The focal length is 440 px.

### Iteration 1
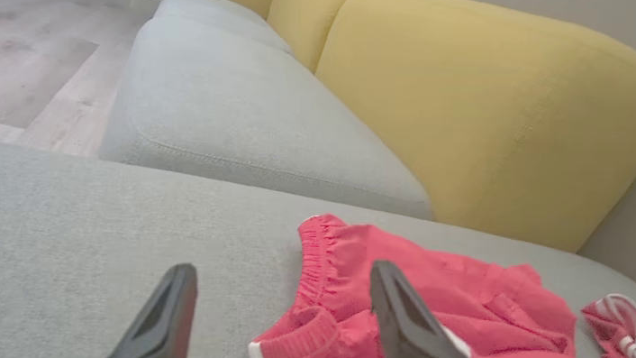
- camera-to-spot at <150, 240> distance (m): 0.322
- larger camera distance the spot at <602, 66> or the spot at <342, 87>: spot at <342, 87>
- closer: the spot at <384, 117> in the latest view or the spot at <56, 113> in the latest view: spot at <384, 117> in the latest view

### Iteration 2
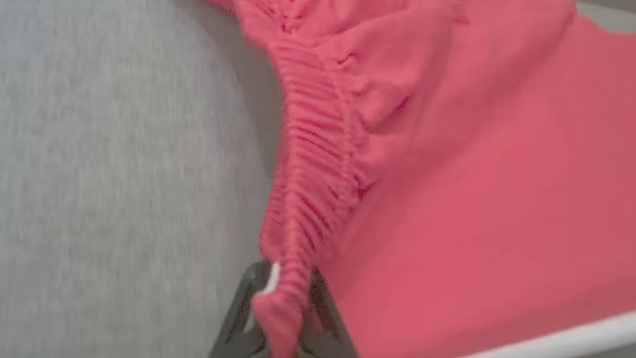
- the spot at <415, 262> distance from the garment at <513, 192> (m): 0.055
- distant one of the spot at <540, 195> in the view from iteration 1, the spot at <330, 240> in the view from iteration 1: spot at <540, 195> in the view from iteration 1
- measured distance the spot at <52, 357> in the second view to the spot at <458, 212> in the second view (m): 0.129
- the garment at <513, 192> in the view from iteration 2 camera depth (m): 0.167
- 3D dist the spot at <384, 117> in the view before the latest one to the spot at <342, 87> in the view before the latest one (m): 0.342
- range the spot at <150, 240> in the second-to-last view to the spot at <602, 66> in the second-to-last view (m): 0.742
